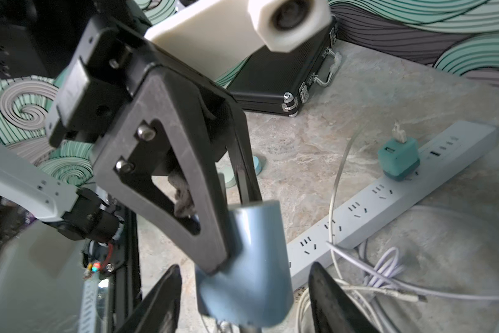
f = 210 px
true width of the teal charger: 5.1 centimetres
